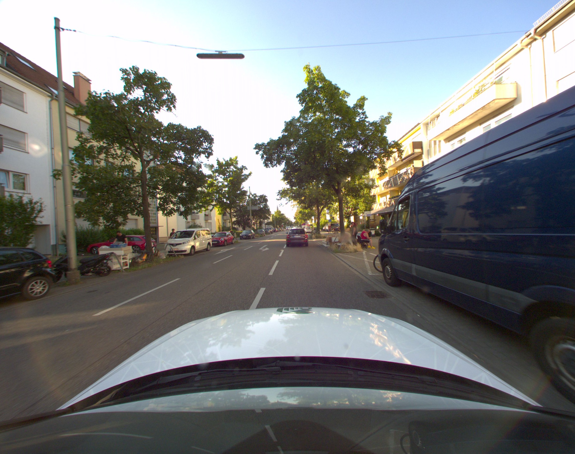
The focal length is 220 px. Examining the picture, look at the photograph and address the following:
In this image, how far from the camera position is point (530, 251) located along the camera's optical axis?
6.50 feet

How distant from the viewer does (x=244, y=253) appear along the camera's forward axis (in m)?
13.8

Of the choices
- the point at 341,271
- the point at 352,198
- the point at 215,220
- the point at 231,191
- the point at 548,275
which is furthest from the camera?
the point at 215,220

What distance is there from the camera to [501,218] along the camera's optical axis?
229 cm

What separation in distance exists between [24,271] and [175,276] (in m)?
3.54

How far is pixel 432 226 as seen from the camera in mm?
3454

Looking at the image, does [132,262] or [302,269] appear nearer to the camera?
[302,269]

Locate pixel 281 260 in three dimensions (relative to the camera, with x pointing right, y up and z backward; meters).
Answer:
(-0.46, -1.57, -9.98)

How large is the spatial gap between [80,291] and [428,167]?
966 centimetres

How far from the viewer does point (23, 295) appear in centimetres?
553

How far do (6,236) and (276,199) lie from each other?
81.0ft

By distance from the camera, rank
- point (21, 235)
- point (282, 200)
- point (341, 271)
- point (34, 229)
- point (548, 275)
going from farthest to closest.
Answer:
1. point (282, 200)
2. point (34, 229)
3. point (21, 235)
4. point (341, 271)
5. point (548, 275)

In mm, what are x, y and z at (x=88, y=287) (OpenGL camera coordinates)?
(-6571, -1968, -6973)

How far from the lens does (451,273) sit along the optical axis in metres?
3.04

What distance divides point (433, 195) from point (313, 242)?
17.8 m

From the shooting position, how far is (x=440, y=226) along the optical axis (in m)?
3.25

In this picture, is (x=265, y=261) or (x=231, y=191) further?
(x=231, y=191)

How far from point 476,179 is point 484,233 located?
660 mm

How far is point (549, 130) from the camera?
6.12ft

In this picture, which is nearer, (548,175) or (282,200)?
(548,175)

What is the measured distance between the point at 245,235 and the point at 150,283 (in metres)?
26.4

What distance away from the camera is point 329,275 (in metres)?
6.64

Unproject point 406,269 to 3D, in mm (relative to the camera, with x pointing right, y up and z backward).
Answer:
(2337, -881, -4393)
